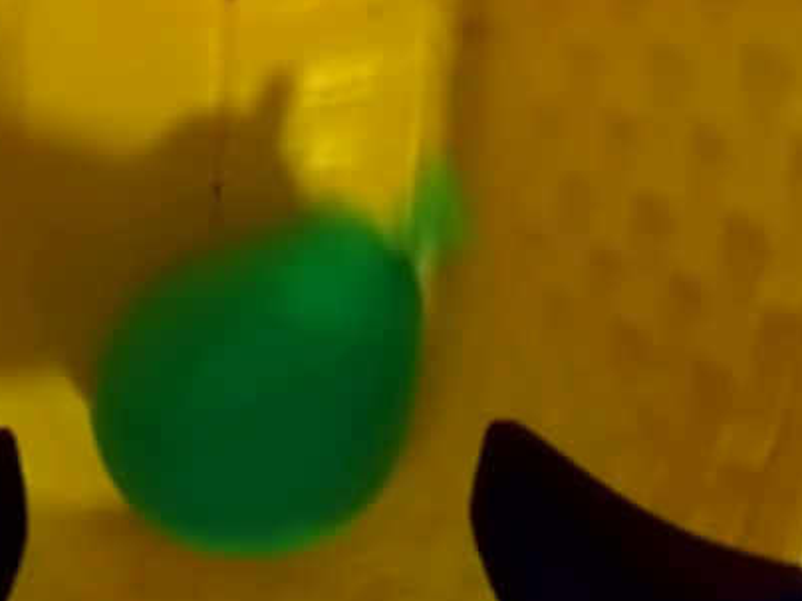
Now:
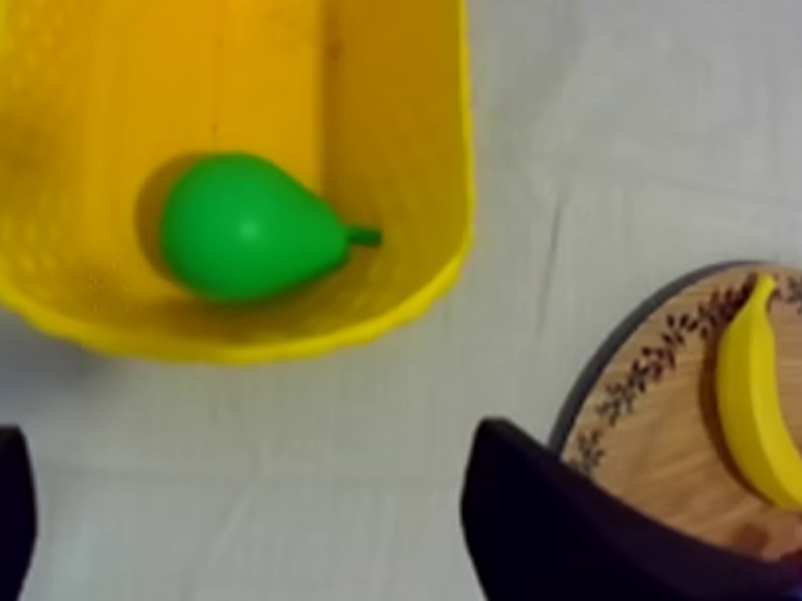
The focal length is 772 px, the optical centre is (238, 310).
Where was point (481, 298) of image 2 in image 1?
hidden
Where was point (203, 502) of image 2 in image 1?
out of view
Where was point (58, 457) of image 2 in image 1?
out of view
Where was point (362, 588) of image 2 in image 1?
out of view
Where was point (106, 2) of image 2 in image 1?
out of view
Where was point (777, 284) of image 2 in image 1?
out of view
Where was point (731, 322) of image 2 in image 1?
out of view
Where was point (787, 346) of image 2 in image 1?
out of view
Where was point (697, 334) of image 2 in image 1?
out of view
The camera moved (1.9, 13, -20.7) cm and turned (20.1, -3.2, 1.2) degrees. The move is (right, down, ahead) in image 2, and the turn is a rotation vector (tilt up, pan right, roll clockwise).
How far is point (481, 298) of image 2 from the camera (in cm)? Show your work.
In image 1: hidden, so can't triangulate
Depth ≈ 39.9 cm
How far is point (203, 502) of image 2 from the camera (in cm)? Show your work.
In image 1: out of view, so can't triangulate
Depth ≈ 38.5 cm
